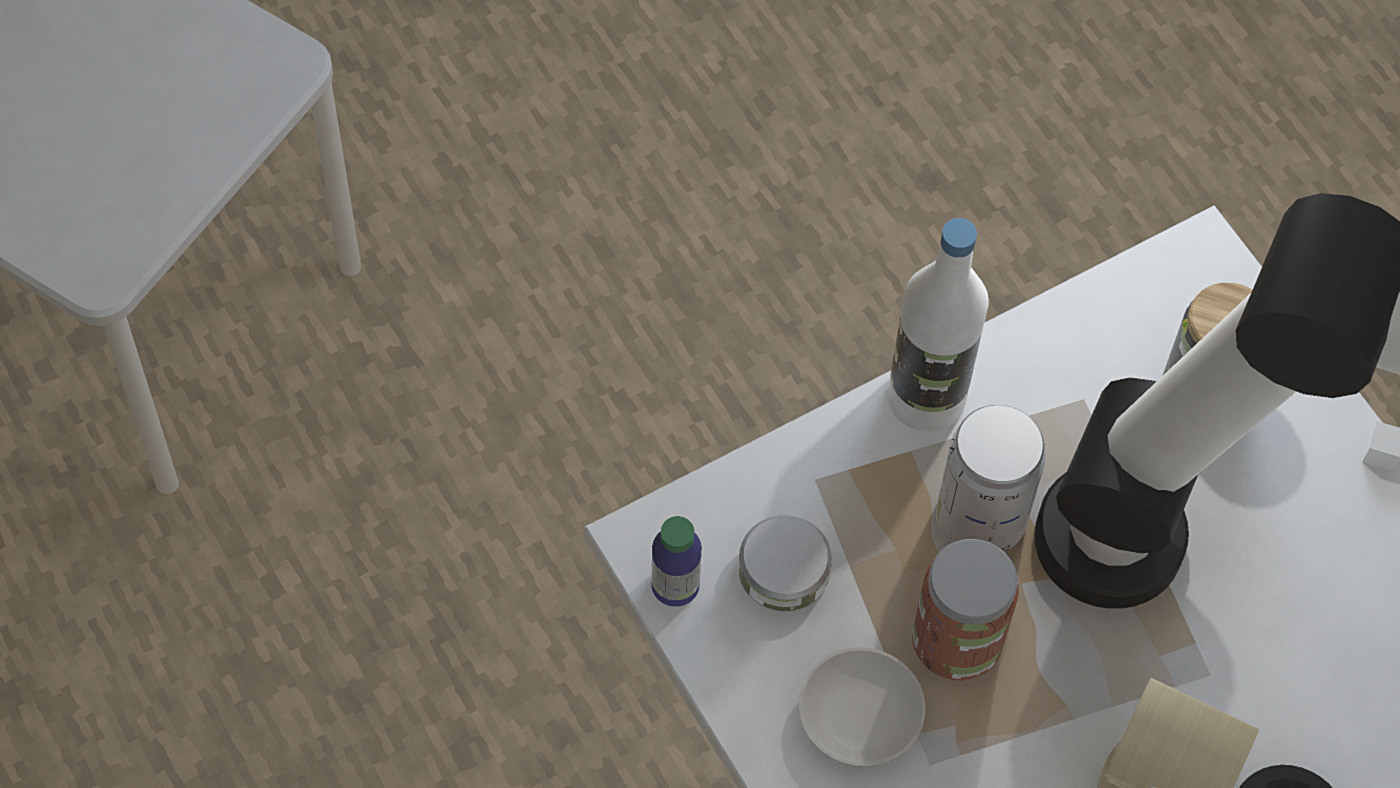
Quick sanity check: the bottle at (939, 335) more than 1.1 meters out from the camera? (Y/N)
Y
Estimate the camera's range to the bowl at (862, 706). Give it in meters. Answer in a sentence.
In this image, the depth of the bowl at (862, 706) is roughly 2.53 meters.
Compare the surface at (945, 748) with the surface at (33, 622): which one is closer to the camera? Answer in a sentence.
Between the surface at (945, 748) and the surface at (33, 622), the one closer to the camera is the surface at (945, 748).
How far into the scene is the jar at (991, 477), counting from the camera in meters? Answer in a sentence.
The depth of the jar at (991, 477) is 2.48 meters.
